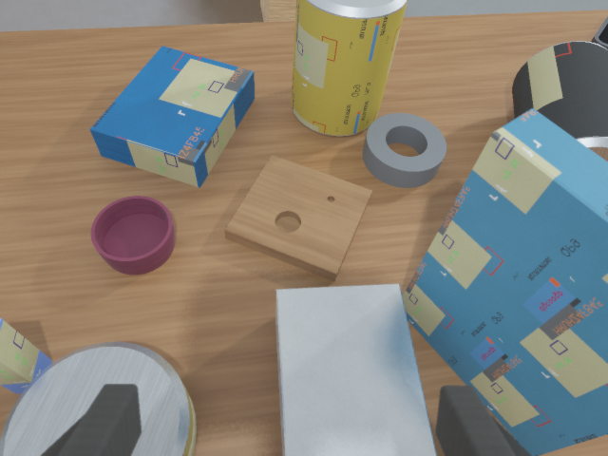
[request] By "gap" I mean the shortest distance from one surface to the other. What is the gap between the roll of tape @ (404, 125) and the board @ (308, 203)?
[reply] 2.0 centimetres
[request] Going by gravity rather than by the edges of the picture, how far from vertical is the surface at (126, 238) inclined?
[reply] 90°
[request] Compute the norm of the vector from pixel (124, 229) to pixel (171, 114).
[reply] 9.1 centimetres
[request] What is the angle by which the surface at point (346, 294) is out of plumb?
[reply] 90°
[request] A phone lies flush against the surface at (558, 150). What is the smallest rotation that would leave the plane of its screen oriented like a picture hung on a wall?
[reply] 90°
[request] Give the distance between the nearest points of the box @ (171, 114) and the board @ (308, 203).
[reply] 3.7 centimetres
